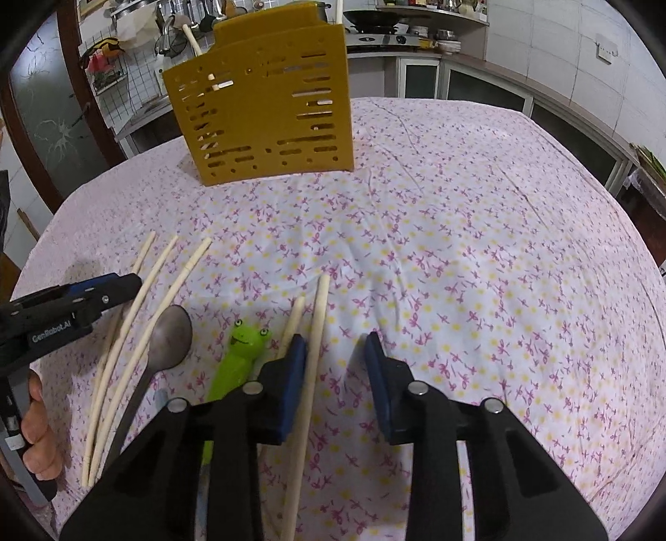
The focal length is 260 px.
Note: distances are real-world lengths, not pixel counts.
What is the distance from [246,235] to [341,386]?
12.3 centimetres

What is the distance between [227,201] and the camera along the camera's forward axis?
0.665ft

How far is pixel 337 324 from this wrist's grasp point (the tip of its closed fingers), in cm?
1.0

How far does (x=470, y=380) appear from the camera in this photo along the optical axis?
106 millimetres

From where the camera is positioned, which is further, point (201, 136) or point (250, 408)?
point (201, 136)

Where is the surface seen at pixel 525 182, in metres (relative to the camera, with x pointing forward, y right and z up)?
(0.190, 0.190, 0.090)

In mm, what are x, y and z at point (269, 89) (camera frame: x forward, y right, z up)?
(154, -49, 140)

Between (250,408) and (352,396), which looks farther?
(352,396)

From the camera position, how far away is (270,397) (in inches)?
2.91

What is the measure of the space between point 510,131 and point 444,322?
1.091 feet

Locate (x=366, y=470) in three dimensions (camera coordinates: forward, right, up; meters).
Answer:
(0.088, 0.015, -0.087)

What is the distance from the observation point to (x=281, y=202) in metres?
0.195

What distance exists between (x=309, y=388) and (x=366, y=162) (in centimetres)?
19.3

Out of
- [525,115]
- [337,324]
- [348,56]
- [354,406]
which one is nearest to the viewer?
[354,406]

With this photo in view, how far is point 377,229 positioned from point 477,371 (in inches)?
4.24

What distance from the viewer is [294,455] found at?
0.308 ft

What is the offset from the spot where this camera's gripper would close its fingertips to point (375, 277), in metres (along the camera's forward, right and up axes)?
(0.017, 0.023, 0.034)

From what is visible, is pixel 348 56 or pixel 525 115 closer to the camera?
pixel 525 115

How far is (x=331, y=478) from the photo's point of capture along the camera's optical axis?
87 millimetres

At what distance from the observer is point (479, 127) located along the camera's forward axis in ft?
0.861

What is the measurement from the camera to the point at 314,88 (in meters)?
0.155

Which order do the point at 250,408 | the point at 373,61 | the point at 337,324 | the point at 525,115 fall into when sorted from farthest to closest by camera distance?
the point at 373,61, the point at 525,115, the point at 337,324, the point at 250,408

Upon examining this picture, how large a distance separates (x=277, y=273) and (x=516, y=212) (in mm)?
192

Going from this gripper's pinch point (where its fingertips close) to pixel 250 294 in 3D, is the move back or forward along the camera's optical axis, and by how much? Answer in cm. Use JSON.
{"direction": "forward", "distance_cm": 1.9}

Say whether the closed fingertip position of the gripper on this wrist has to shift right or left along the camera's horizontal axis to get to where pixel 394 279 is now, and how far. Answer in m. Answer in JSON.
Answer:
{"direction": "right", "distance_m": 0.034}

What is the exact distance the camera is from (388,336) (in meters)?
0.125

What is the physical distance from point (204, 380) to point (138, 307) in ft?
0.280
